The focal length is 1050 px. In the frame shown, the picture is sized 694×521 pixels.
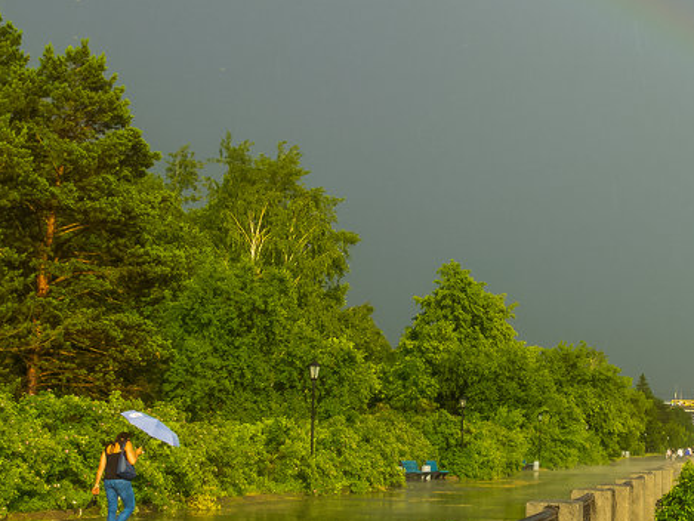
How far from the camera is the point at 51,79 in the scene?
105 feet

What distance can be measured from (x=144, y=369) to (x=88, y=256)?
718 cm

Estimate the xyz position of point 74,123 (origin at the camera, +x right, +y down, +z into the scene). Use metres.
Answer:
(-7.31, -3.72, 31.62)

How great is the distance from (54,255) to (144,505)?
9.63 meters

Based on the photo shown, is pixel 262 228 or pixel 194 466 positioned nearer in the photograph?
pixel 194 466

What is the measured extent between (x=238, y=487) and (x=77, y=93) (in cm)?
1209

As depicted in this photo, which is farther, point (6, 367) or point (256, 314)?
point (256, 314)

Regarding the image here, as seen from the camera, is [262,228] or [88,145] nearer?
[88,145]

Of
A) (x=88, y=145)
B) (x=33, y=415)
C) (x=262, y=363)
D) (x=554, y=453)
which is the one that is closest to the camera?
(x=33, y=415)

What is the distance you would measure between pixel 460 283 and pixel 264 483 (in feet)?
88.2

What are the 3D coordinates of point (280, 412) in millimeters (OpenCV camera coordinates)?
(-2120, 5138, 36081)

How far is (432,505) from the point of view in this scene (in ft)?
84.5

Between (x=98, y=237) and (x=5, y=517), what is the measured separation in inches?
456

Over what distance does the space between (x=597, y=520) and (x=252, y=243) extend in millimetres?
44072

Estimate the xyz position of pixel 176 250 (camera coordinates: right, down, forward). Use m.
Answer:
(-4.58, -0.20, 31.02)

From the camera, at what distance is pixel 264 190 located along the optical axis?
5942cm

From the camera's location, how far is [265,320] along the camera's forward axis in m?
37.1

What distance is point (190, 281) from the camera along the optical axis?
37431mm

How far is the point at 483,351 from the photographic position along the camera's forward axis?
4935 centimetres

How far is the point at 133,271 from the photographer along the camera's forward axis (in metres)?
29.7

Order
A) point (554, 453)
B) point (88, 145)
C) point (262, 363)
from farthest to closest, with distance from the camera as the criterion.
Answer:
point (554, 453), point (262, 363), point (88, 145)

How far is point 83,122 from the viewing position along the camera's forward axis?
31976 millimetres

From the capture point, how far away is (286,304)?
125ft
